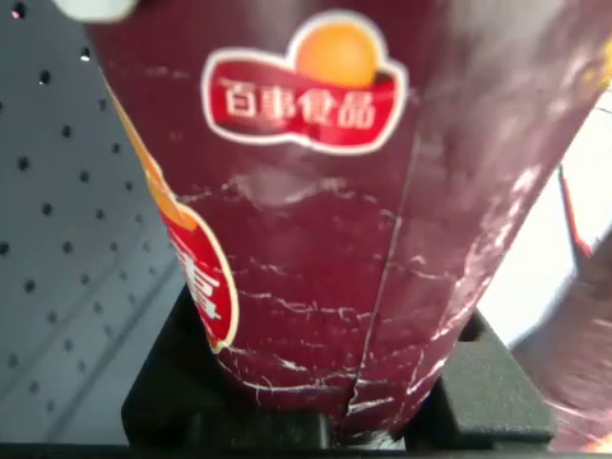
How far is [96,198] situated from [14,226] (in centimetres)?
4.9

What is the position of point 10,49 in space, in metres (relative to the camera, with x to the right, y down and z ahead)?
(-0.105, -0.064, 0.142)

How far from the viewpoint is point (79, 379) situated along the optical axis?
0.230 meters

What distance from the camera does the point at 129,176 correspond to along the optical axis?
0.755 ft

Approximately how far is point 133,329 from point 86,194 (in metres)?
0.111

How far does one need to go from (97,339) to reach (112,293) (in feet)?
0.093

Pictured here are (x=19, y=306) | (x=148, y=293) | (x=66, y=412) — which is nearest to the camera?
(x=19, y=306)

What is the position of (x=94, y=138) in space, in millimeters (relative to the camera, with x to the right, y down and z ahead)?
(-102, -44, 195)

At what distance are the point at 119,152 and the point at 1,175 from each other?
2.78 inches

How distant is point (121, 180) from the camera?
0.737ft

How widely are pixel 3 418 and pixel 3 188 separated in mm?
110

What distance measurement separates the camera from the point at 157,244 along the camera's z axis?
0.281 m

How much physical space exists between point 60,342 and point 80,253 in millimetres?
48

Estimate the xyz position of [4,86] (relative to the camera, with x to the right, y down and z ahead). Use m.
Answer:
(-0.108, -0.051, 0.142)

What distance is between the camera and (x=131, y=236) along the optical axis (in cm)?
24.9

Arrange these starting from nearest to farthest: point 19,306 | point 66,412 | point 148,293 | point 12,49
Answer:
point 12,49, point 19,306, point 66,412, point 148,293

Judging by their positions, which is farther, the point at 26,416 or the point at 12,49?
the point at 26,416

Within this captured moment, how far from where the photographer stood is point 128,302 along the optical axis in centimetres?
26.2

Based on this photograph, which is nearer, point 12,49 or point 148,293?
point 12,49

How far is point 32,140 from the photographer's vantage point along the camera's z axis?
160mm

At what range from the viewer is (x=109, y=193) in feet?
0.710

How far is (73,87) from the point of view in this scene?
17.4cm
